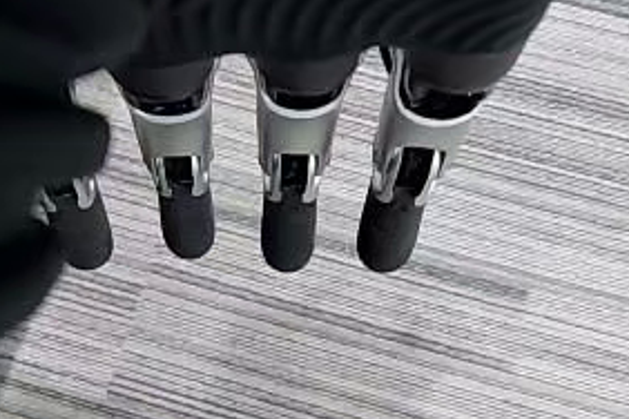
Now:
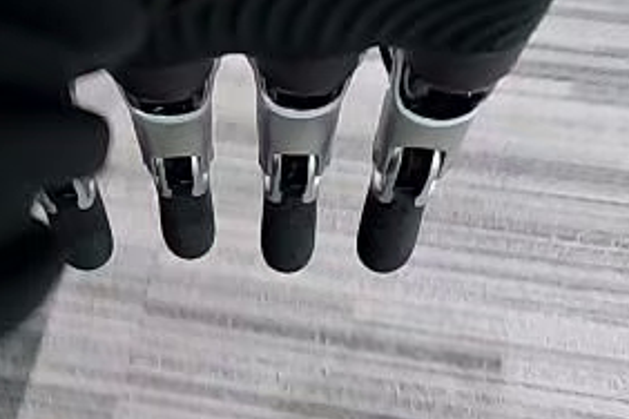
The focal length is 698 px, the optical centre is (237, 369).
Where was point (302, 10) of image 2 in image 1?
on the gripper
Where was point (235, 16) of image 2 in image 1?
on the gripper
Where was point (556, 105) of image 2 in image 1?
[611, 41]
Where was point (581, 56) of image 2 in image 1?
out of view
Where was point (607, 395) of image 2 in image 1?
[625, 334]
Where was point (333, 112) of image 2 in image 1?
on the gripper
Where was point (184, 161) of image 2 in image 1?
on the gripper
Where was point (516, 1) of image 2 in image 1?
on the gripper
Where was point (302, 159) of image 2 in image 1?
on the gripper
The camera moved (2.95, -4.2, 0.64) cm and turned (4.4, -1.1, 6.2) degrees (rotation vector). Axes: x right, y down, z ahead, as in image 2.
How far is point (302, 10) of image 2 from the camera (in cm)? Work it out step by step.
In image 1: it moves with the camera, so can't triangulate
Estimated depth ~ 7.5 cm
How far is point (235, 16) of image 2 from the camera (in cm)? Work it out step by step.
In image 1: it moves with the camera, so can't triangulate
Estimated depth ~ 7.6 cm
